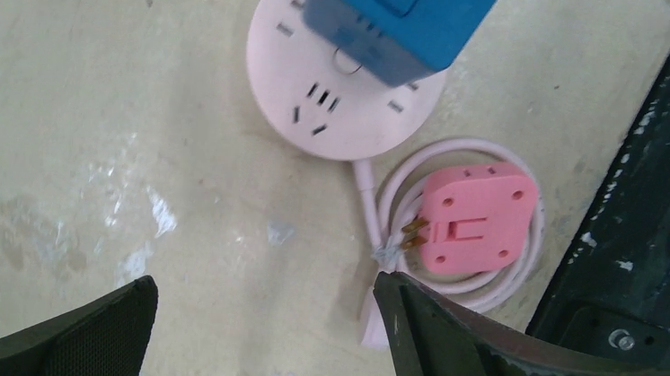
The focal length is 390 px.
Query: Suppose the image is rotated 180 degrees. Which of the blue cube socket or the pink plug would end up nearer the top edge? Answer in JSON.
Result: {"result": "the pink plug"}
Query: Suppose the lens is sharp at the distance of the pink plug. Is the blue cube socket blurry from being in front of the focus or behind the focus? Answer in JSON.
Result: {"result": "in front of the focus"}
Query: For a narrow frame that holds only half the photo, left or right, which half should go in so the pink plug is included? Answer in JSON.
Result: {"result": "right"}
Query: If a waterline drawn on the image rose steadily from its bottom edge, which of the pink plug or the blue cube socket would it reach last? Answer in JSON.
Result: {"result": "the blue cube socket"}
